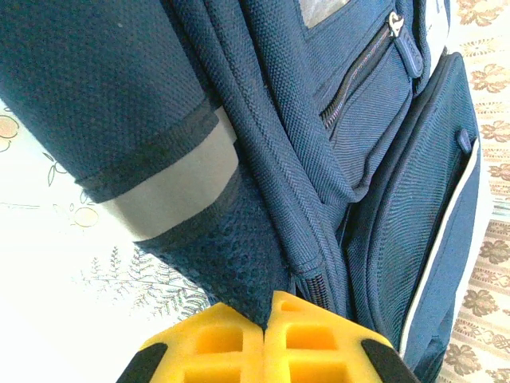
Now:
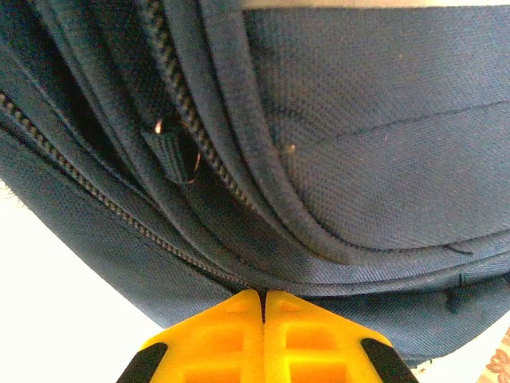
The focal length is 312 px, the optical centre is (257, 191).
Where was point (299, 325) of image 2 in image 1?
moved
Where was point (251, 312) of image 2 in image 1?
moved
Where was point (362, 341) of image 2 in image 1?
on the gripper
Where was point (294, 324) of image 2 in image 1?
moved
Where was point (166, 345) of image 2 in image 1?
on the gripper
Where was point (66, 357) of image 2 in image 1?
out of view
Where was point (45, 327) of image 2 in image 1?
out of view
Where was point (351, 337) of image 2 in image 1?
on the gripper
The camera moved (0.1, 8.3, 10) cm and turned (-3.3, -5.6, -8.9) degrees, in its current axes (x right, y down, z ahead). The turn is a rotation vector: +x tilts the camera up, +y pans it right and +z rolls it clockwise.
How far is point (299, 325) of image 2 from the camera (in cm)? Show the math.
Match in image 1: it moved, so can't triangulate
Estimated depth ~ 7.2 cm
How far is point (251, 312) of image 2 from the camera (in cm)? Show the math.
Match in image 1: it moved, so can't triangulate
Estimated depth ~ 7.6 cm
